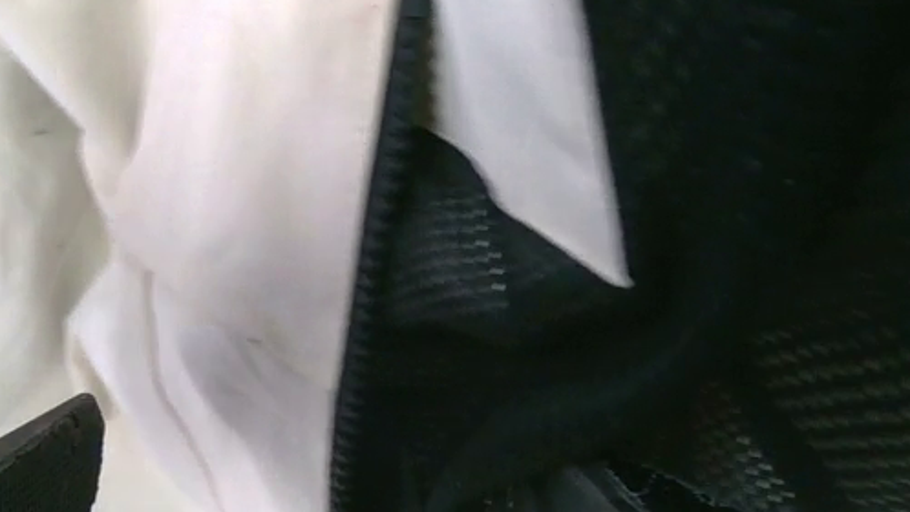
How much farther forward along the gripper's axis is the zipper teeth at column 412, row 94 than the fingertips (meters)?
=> ~0.017 m
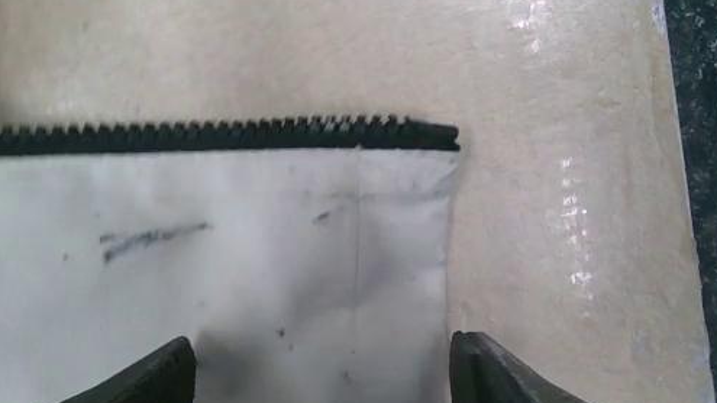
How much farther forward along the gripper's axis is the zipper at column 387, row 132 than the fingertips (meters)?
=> ~0.040 m
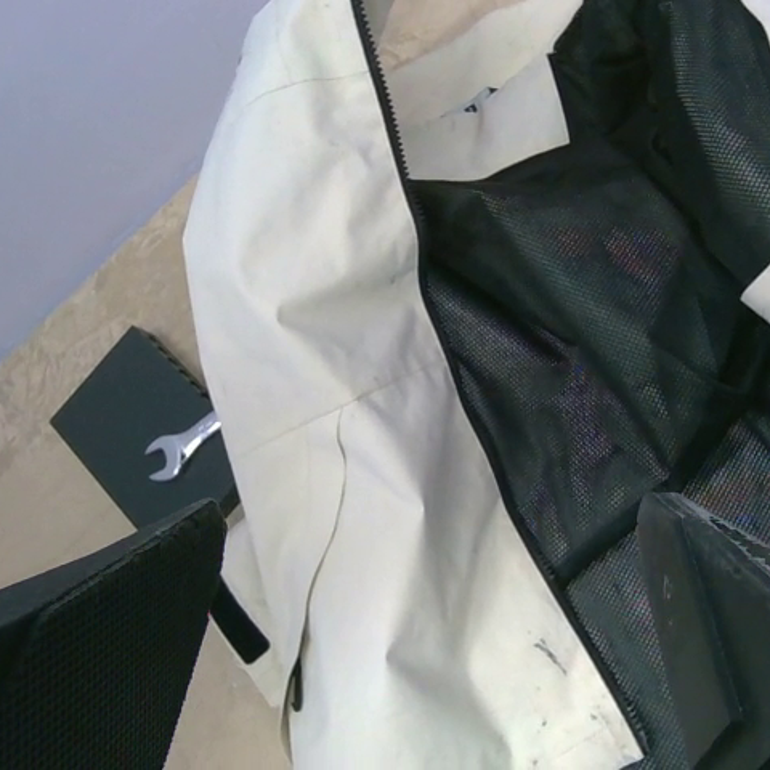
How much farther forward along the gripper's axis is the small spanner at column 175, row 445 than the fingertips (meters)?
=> ~0.219 m
